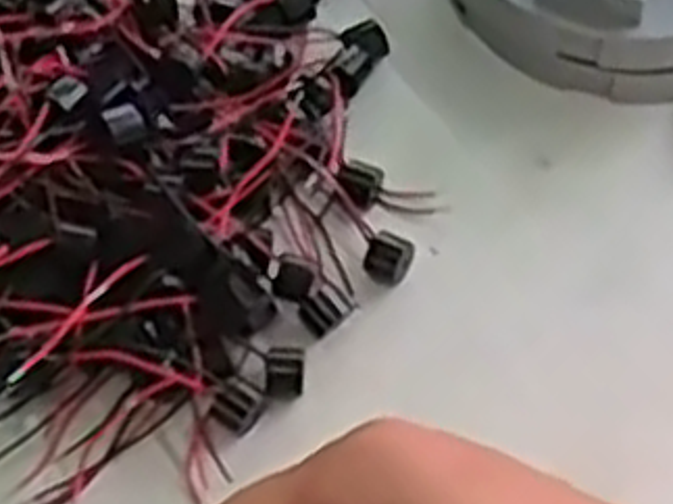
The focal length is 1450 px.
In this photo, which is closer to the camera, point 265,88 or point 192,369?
point 192,369

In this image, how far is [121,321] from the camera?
0.346 metres

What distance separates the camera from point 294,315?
0.366 meters

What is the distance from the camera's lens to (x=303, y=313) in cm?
36.4

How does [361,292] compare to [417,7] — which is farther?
[417,7]

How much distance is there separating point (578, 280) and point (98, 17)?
0.465ft

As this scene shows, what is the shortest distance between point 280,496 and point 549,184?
0.470 feet

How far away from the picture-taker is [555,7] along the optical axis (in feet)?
1.248

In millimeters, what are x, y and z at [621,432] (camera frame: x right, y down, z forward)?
(71, 45, 357)

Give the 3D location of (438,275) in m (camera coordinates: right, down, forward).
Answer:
(0.026, 0.006, 0.375)

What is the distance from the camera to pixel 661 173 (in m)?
0.390

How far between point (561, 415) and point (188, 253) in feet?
0.328

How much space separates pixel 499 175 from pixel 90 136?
109 millimetres

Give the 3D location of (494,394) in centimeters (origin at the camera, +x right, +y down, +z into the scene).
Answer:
(3.9, 3.5, 36.0)

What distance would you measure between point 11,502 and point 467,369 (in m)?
0.113

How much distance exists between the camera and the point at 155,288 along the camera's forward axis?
35.2 centimetres

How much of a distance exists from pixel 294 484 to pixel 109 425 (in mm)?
88

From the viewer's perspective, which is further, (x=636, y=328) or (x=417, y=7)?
(x=417, y=7)

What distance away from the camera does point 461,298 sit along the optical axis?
37.2cm

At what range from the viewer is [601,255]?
0.379 metres

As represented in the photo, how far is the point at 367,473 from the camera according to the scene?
0.893ft
